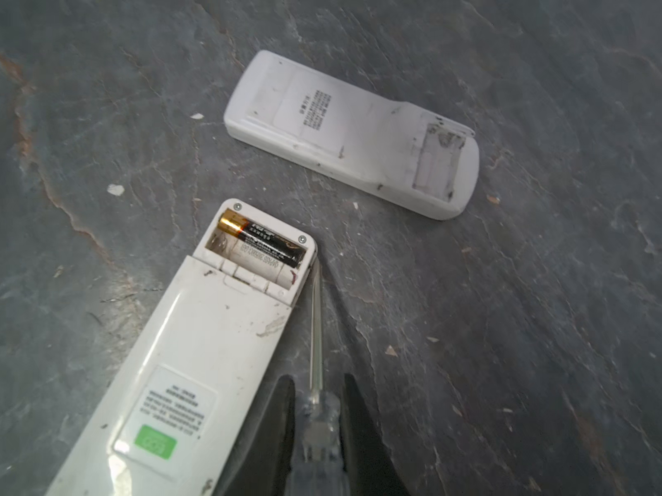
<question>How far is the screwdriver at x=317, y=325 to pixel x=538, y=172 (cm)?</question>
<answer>about 17.7 centimeters</answer>
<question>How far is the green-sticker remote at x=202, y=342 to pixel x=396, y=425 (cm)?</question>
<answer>about 9.9 centimeters</answer>
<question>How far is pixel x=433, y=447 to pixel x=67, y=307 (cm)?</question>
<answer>about 18.7 centimeters</answer>
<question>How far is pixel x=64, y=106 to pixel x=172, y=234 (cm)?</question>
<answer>about 9.7 centimeters</answer>
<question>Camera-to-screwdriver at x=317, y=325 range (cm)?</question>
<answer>about 13.9 centimeters</answer>
